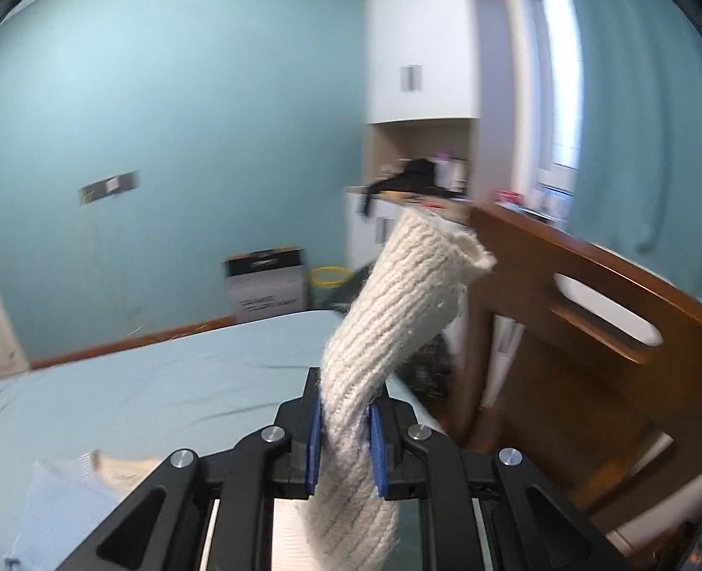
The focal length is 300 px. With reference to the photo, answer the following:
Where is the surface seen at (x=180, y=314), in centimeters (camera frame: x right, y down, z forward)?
(-96.1, 15.6, 146.2)

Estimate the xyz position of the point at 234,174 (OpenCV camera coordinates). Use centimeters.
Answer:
(-59.5, -57.7, 136.6)

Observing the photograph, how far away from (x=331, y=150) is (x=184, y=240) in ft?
3.108

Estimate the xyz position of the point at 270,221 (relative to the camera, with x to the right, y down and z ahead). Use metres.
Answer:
(-0.439, -0.352, 1.551)

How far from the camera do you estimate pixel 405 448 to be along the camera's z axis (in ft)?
0.250

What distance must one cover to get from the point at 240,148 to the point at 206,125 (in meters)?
0.227

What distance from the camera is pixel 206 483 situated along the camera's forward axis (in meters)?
0.058

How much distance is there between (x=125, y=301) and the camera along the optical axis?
1269 millimetres

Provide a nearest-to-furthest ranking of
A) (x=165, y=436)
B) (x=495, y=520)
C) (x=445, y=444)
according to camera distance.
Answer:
1. (x=495, y=520)
2. (x=445, y=444)
3. (x=165, y=436)

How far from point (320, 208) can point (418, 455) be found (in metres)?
1.682

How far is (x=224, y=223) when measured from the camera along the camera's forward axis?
1427 millimetres

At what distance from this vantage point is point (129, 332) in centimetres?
132.5

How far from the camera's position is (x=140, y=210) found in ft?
3.866

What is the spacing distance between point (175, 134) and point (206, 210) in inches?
17.61

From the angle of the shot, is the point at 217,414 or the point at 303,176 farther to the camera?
the point at 303,176

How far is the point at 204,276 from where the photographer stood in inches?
57.57

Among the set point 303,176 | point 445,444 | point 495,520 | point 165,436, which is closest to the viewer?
point 495,520

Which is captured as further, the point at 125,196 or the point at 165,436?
the point at 125,196

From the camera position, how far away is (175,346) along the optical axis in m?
0.752

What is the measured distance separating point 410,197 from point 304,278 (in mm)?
788

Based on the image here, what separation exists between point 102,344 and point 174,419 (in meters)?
1.282

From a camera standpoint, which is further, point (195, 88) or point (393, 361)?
point (195, 88)

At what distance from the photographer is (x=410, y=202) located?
124.6cm
